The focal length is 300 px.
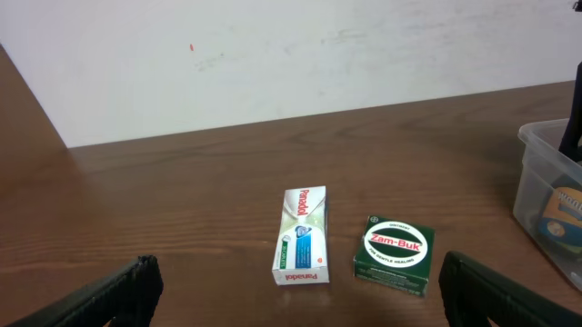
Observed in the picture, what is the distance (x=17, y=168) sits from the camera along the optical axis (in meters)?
0.546

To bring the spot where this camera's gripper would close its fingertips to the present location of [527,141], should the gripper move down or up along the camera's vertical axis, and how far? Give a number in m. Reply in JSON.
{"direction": "up", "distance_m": 0.054}

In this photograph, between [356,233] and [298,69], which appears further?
[298,69]

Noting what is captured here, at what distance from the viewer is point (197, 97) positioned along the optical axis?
596mm

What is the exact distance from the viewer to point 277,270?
26.8 centimetres

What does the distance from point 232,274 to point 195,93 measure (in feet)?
1.347

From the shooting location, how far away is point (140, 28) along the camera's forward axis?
53.0 cm

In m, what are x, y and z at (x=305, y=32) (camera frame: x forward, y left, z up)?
(0.531, -0.022, 0.239)

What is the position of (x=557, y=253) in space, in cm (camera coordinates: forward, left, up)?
(25.1, -22.8, -7.7)

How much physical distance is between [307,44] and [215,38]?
0.559 ft

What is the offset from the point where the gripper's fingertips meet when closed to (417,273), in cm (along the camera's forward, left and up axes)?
(14.9, -10.5, -5.8)

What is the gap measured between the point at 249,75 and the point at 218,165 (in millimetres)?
196

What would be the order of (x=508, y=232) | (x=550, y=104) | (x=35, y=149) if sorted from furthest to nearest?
1. (x=35, y=149)
2. (x=550, y=104)
3. (x=508, y=232)

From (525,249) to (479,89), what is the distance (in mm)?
408

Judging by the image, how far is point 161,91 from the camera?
0.590m

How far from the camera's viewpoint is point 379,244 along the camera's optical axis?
27.3cm

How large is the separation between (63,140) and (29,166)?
9.9 centimetres

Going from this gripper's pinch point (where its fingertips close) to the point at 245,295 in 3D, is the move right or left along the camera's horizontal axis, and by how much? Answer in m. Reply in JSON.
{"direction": "left", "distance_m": 0.044}

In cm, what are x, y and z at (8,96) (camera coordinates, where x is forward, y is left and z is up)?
(54.5, 52.9, 12.6)

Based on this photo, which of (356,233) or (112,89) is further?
(112,89)

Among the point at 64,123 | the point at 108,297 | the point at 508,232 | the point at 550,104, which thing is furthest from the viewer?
the point at 64,123

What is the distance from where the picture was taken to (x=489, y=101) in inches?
21.43

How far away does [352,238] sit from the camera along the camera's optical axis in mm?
317

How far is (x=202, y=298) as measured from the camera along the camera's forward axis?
28.1cm

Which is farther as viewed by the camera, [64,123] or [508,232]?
[64,123]

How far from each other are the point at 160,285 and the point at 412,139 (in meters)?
0.448

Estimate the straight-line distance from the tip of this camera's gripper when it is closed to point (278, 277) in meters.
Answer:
0.191
